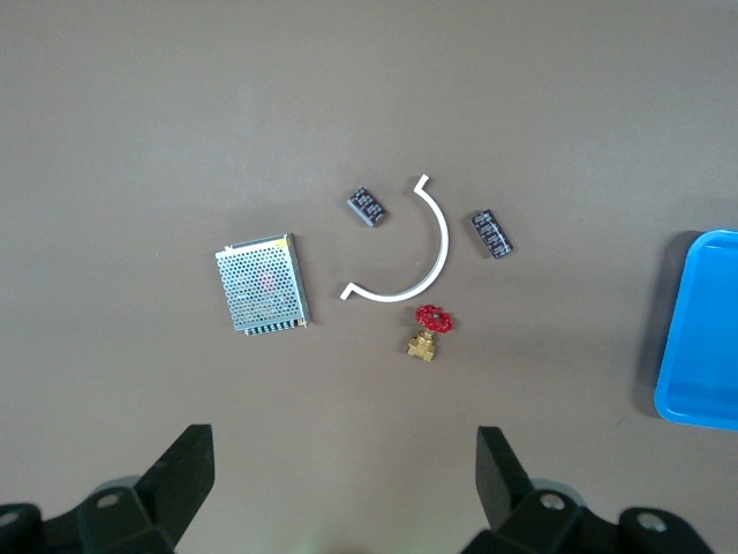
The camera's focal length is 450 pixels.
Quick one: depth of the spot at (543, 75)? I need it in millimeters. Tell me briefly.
Somewhere near 573 mm.
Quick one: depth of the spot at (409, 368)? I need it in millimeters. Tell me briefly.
Somewhere near 644 mm.
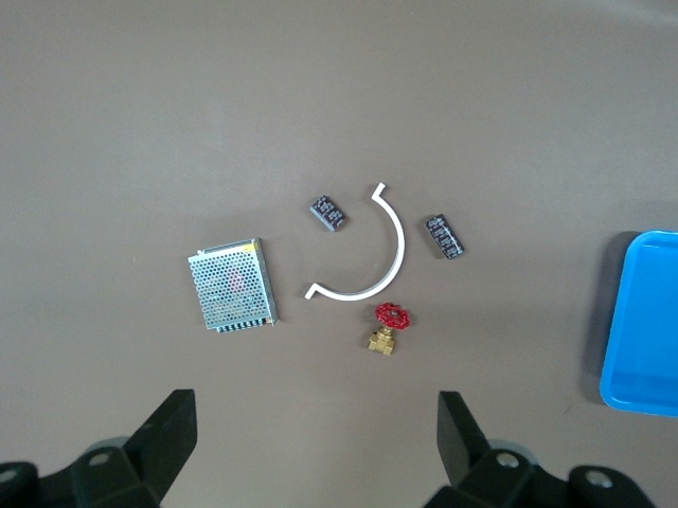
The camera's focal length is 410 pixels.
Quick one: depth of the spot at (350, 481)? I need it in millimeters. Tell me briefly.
Somewhere near 662 mm.
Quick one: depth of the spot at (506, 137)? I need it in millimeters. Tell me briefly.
Somewhere near 580 mm.
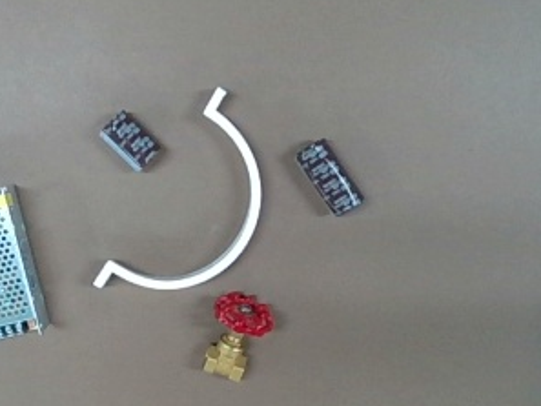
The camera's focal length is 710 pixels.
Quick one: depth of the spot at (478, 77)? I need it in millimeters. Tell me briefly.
Somewhere near 627 mm.
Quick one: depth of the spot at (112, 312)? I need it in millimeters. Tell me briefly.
Somewhere near 617 mm.
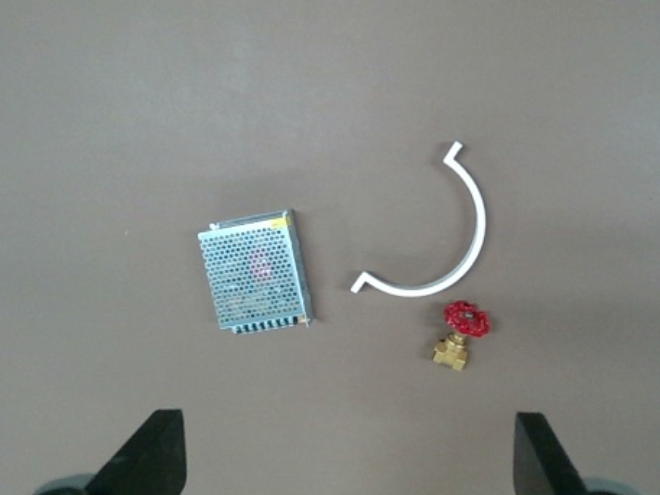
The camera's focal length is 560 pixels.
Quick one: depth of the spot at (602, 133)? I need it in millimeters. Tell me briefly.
Somewhere near 571 mm.
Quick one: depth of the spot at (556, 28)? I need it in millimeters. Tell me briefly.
Somewhere near 562 mm.
